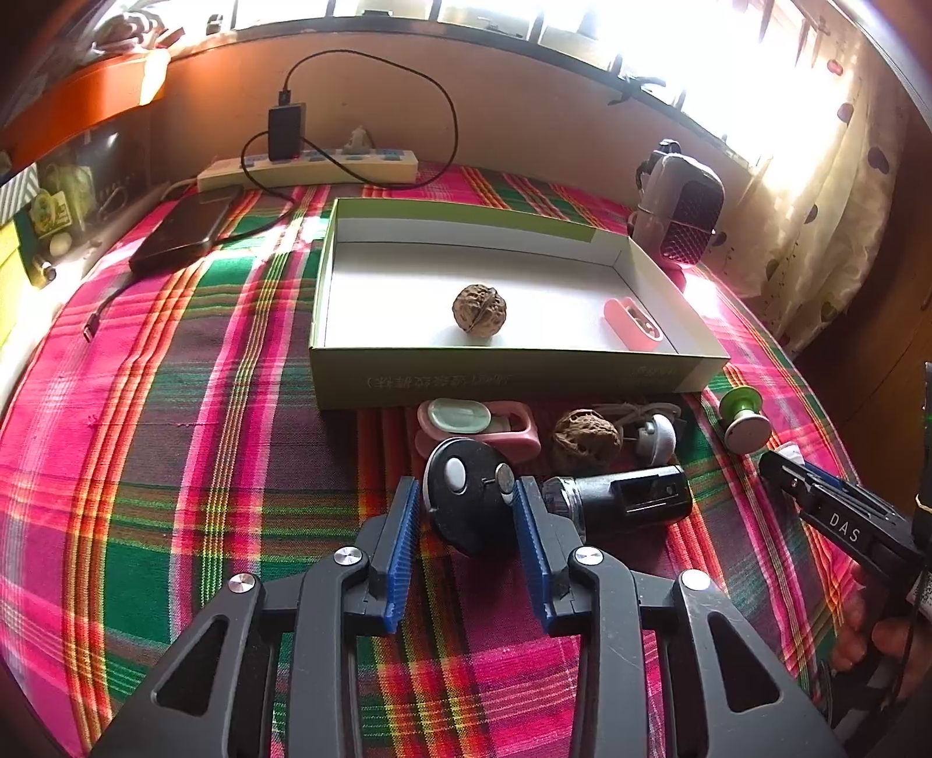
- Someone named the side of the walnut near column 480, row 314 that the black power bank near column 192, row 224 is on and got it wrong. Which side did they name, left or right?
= right
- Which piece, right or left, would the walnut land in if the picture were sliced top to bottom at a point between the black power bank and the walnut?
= right
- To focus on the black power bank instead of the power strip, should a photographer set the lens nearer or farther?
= nearer
